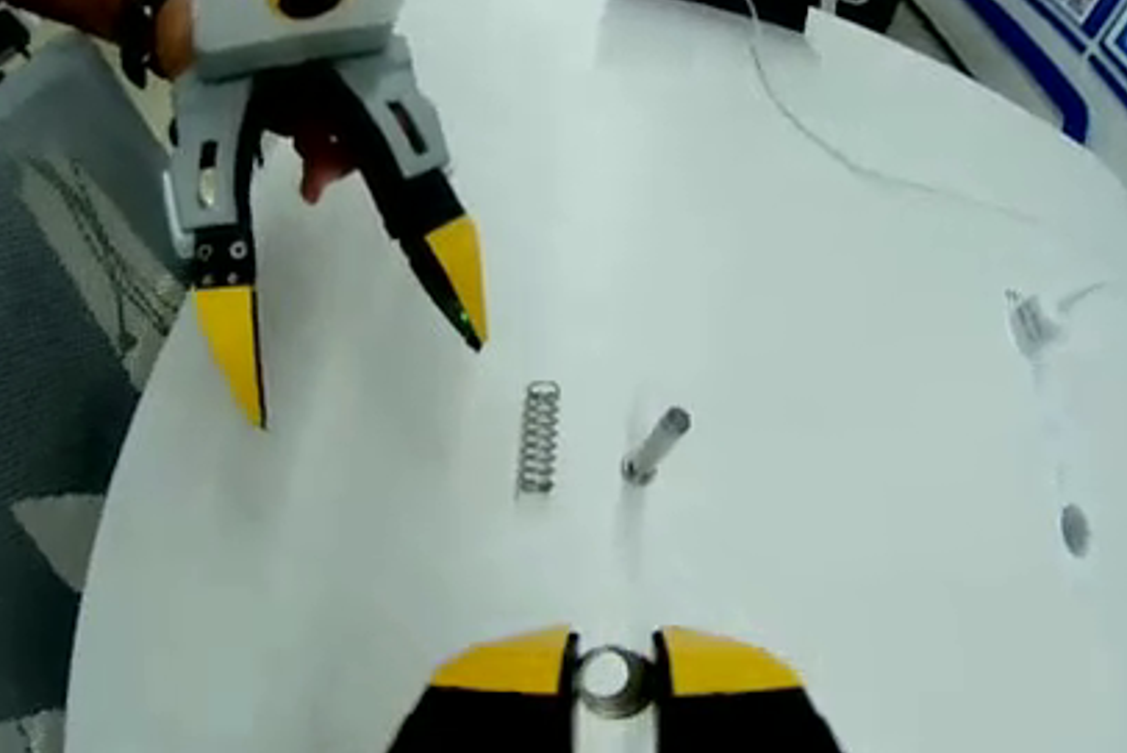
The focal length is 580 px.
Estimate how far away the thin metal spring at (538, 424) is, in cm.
27.7
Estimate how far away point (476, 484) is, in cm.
25.6
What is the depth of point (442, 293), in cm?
20.9
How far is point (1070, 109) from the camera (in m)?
1.951
